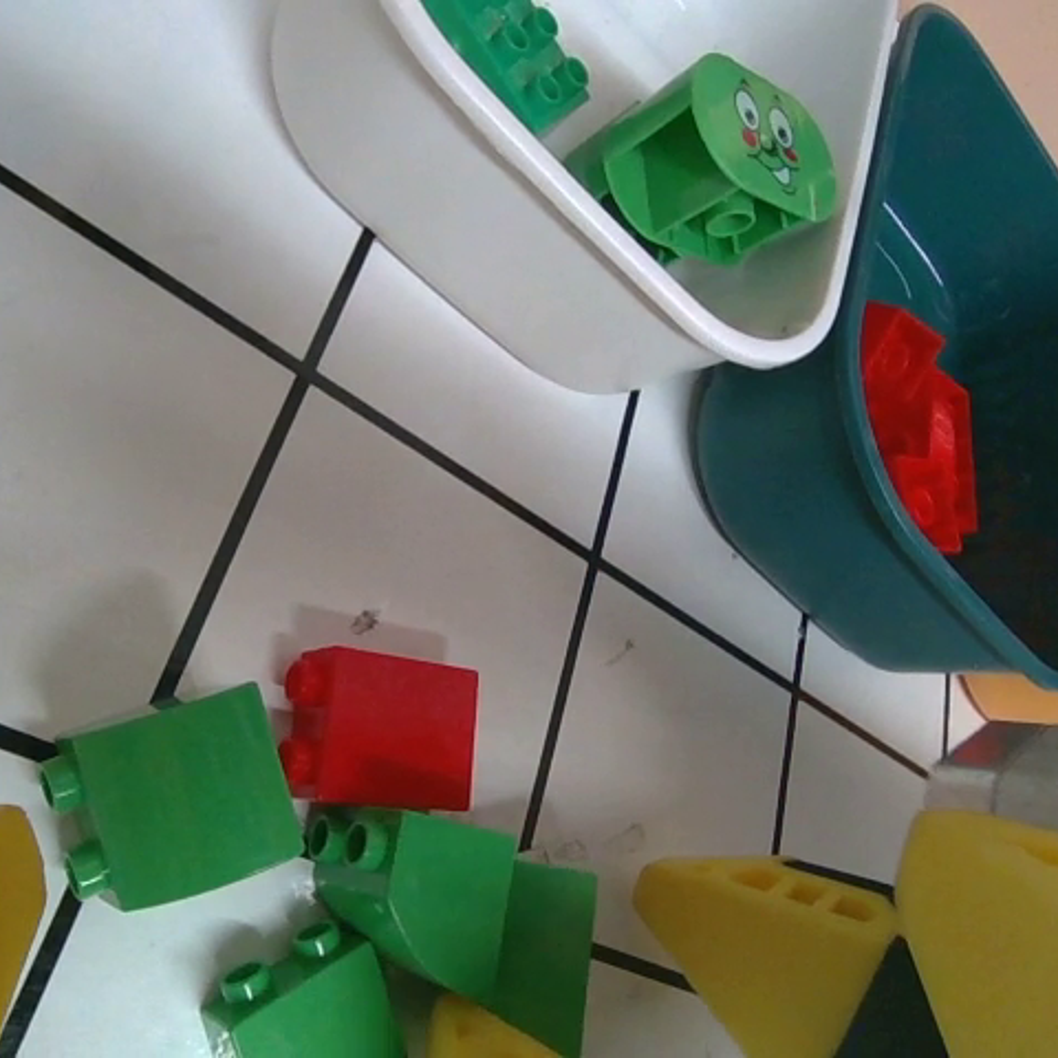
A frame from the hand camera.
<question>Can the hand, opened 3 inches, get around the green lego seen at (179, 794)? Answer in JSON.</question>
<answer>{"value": true}</answer>
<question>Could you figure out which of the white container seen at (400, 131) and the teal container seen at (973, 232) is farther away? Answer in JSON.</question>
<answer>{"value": "teal container"}</answer>
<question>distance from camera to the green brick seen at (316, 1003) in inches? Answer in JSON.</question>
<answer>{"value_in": 6}</answer>
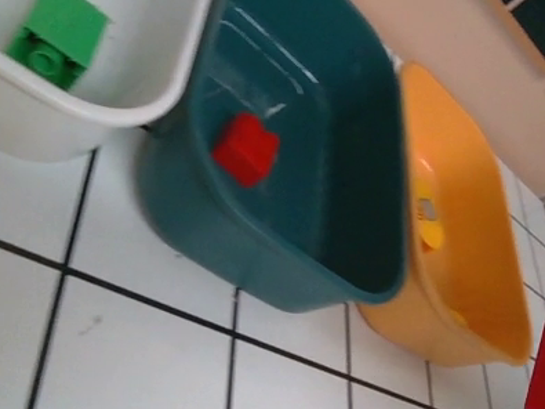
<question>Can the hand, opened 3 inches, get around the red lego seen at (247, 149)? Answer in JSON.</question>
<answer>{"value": true}</answer>
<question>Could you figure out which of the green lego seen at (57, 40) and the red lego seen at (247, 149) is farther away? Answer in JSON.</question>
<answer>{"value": "red lego"}</answer>
